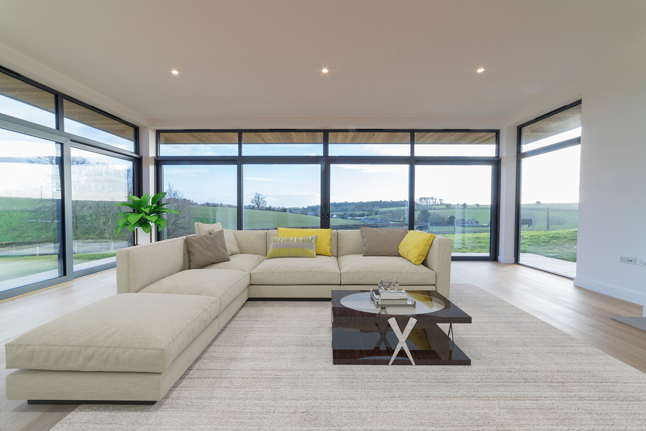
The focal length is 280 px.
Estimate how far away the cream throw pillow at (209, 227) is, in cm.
348.4
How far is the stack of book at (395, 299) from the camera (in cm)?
204.5
